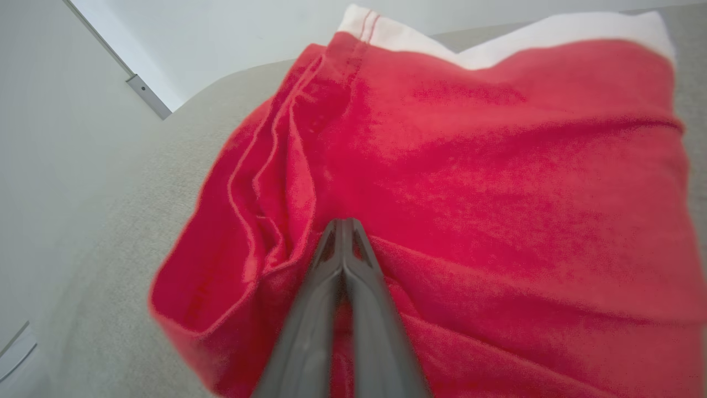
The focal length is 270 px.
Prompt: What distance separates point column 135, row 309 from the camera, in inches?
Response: Close to 7.5 in.

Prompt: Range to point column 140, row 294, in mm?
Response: Its depth is about 198 mm.

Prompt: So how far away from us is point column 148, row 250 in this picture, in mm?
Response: Somewhere near 217 mm.

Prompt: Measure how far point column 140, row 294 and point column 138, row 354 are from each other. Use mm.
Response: About 50 mm, straight-line.

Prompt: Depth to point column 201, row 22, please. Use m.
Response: Point column 201, row 22 sits about 0.643 m away.

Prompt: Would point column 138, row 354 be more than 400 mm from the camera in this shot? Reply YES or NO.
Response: NO

